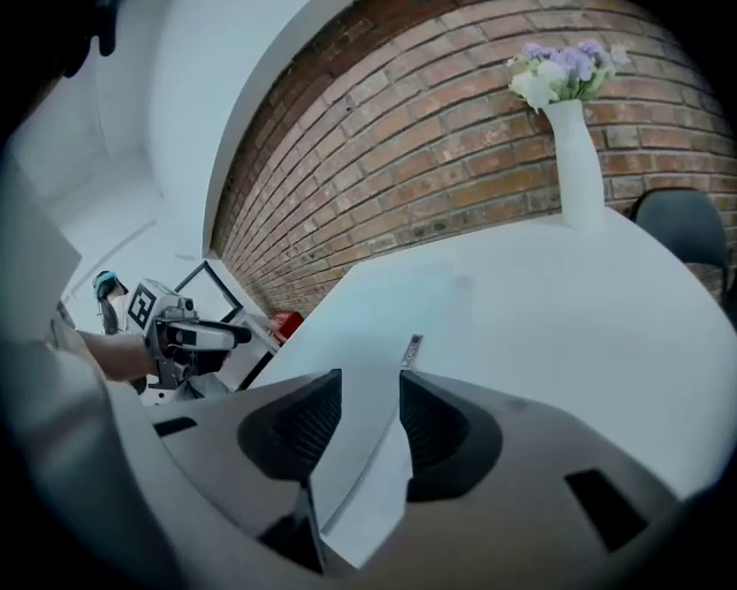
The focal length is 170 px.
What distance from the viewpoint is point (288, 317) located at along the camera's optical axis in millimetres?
1281

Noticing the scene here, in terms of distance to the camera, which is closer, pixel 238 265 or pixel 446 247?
pixel 446 247

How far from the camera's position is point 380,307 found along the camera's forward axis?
364mm

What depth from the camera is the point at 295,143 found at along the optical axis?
18.63 inches

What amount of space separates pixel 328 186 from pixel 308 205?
0.452 ft

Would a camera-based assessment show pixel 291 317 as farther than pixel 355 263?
Yes

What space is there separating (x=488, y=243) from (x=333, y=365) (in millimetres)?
411

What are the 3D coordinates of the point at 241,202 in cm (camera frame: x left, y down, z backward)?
(72.5, -48.7, -80.0)

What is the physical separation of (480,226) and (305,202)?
608 millimetres

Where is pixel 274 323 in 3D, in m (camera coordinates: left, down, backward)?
(0.801, 0.298, -1.358)

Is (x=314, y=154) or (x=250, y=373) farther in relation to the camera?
(x=250, y=373)

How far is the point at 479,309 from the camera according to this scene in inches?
8.99

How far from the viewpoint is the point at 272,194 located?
0.666 metres

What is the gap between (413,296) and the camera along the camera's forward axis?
33.5 cm

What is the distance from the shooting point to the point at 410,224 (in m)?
0.497

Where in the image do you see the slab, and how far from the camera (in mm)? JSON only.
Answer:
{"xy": [386, 312], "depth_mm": 338}

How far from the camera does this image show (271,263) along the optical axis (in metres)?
1.044

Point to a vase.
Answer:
(572, 140)
